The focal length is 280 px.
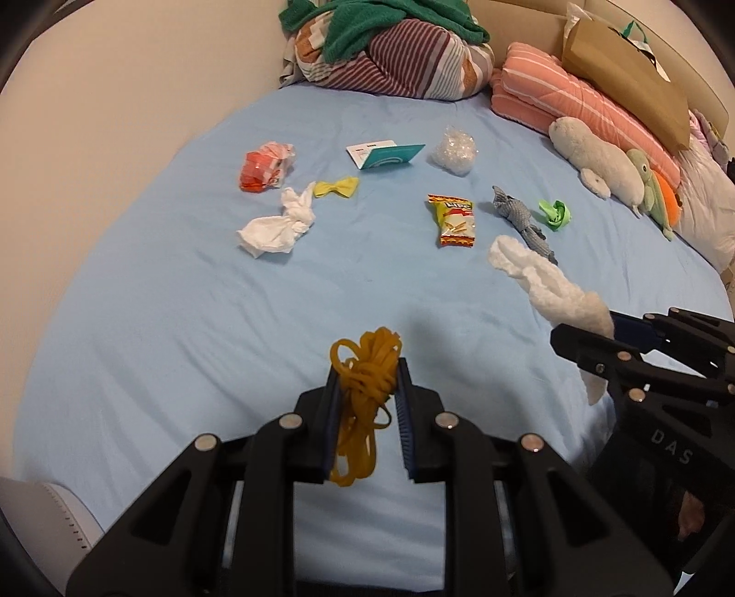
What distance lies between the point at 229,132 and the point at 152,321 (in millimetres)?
462

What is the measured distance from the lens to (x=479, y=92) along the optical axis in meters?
0.66

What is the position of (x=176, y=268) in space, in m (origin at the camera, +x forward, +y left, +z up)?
(0.312, 0.258, 0.041)

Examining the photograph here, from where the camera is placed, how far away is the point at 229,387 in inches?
9.57

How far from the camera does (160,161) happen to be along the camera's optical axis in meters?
0.44

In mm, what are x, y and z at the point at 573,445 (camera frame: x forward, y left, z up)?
(213, -218, -156)

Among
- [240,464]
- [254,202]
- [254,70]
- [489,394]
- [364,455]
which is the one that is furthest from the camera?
[254,70]

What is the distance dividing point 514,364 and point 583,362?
0.17 metres

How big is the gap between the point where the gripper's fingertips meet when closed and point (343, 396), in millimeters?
27

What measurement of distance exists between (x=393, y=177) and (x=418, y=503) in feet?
1.37

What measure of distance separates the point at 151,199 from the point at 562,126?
0.88m

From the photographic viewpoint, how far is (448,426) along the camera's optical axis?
72 mm

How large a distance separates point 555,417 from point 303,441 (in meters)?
0.28

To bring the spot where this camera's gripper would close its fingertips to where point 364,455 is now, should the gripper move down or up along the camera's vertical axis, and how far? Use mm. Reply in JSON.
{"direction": "down", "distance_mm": 33}

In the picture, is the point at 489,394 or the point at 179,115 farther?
the point at 179,115

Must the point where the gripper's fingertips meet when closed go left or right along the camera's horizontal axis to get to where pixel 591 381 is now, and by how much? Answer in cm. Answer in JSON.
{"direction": "right", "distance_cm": 12.3}

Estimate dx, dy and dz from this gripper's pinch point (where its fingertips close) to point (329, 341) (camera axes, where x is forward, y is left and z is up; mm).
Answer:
(141, 39, -6)

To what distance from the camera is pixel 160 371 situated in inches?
9.62

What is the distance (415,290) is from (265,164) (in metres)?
0.27

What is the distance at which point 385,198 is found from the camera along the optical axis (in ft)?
1.23

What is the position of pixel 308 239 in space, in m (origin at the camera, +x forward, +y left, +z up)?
(0.334, 0.074, 0.073)

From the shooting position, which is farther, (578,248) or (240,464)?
(578,248)

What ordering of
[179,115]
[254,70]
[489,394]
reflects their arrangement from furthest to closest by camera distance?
[254,70] > [179,115] > [489,394]

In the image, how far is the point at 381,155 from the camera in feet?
1.24

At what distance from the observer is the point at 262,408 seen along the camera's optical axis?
0.23m

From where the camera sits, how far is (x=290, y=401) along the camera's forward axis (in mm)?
241

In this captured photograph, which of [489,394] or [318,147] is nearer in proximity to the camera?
[489,394]
